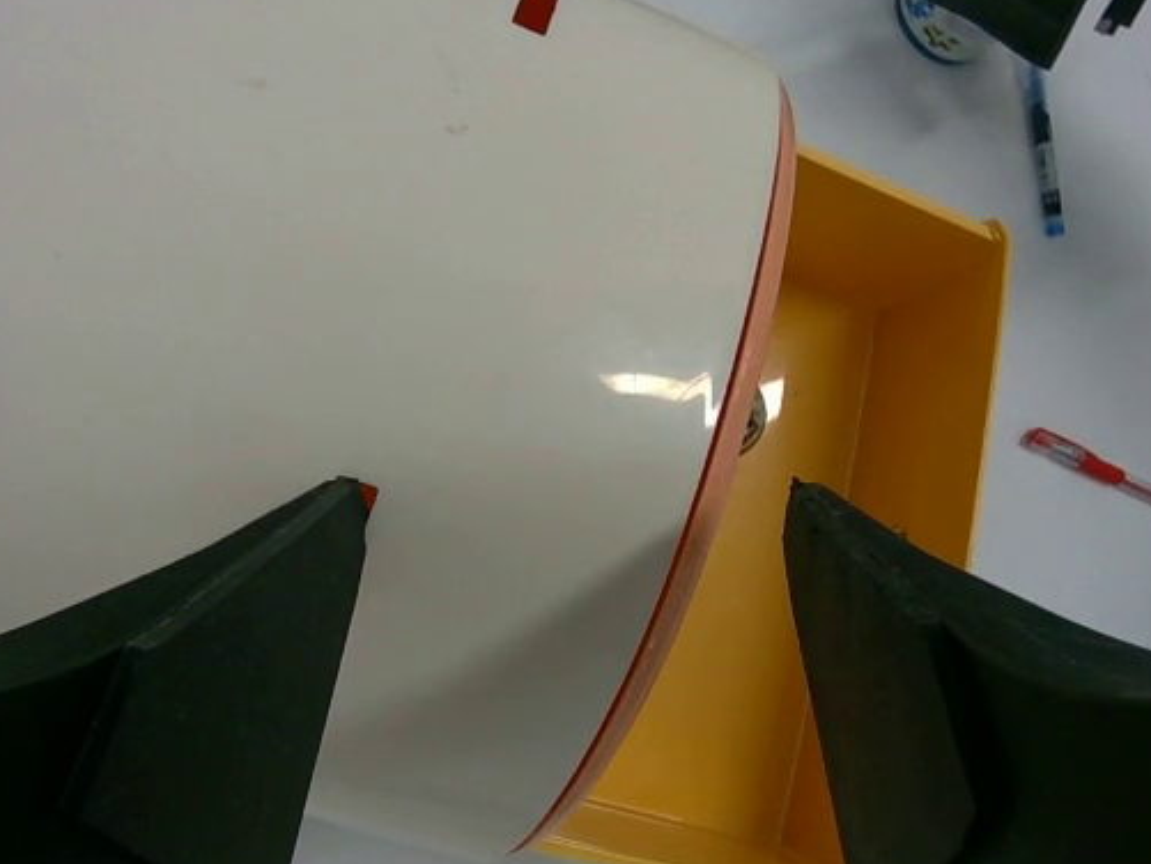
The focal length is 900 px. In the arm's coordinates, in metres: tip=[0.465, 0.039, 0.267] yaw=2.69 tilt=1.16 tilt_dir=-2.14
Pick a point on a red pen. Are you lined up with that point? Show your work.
Red pen: at (1044, 442)
Where the gripper would land if it went straight down: (556, 509)
Gap right in the picture: about 0.336 m
Gap up in the picture: about 0.084 m
Picture right, in the arm's axes = (cos(yaw), sin(yaw)) = (cos(2.69), sin(2.69)) = (-0.900, 0.436)
Picture up, in the arm's axes = (-sin(yaw), cos(yaw)) = (-0.436, -0.900)
Move = gap right * picture right + gap up * picture up = 0.336 * (-0.900, 0.436) + 0.084 * (-0.436, -0.900) = (-0.339, 0.071) m
New position = tip + move = (0.465, 0.039) + (-0.339, 0.071) = (0.126, 0.110) m
Length of the move = sqrt((-0.339)^2 + 0.071^2) = 0.346 m
Lined up (within 0.02 m)? 0.346 >= 0.02, so no
